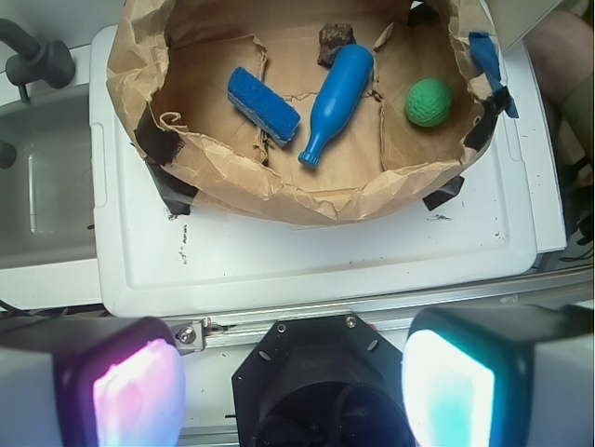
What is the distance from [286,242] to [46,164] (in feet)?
1.064

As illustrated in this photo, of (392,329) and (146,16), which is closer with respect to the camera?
(146,16)

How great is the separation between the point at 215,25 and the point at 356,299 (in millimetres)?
287

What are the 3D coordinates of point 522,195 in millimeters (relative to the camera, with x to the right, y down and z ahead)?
(219, -30, 268)

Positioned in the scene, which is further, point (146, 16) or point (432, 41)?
point (432, 41)

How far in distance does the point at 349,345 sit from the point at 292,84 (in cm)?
23.7

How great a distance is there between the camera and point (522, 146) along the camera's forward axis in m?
0.272

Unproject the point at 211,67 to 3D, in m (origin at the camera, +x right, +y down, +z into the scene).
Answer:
(-0.068, -0.152, 0.286)

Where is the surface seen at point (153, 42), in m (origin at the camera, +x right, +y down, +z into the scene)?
(-0.084, -0.120, 0.191)

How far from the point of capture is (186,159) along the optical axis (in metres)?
0.166

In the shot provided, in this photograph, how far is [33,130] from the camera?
353 mm

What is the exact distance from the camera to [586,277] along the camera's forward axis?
26.1cm

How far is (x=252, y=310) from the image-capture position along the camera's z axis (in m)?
0.275

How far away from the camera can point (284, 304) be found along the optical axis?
0.270 meters

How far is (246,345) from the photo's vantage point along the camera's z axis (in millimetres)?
271

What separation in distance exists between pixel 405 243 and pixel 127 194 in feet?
0.849

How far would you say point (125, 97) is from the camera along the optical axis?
0.570ft

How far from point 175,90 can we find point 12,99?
0.690 feet

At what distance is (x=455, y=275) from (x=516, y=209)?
85 millimetres

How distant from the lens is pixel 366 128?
0.911ft
